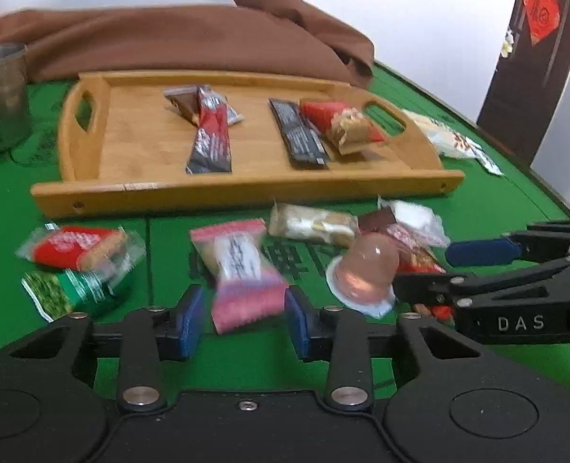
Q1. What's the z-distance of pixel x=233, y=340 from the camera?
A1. Maybe 17.5 centimeters.

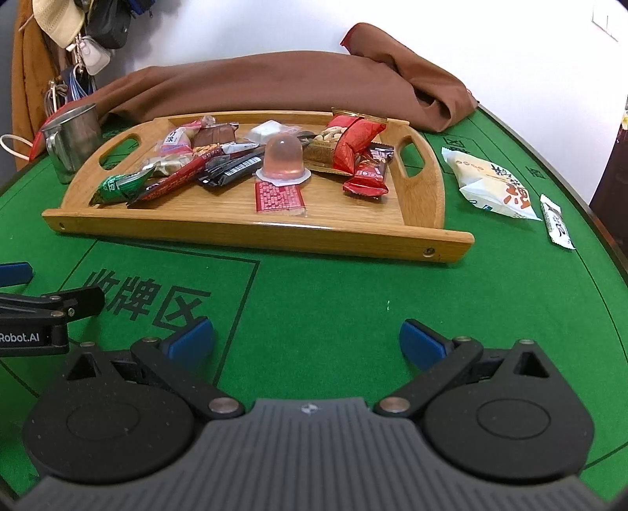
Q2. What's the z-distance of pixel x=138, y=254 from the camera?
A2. Maybe 19.8 centimeters.

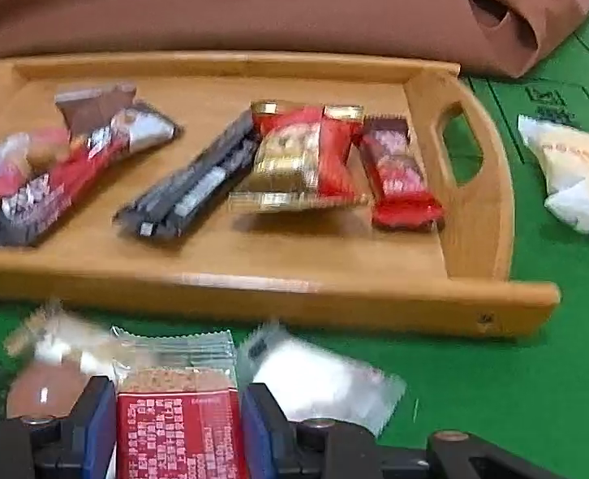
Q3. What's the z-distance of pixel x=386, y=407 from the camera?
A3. Maybe 21.1 centimeters.

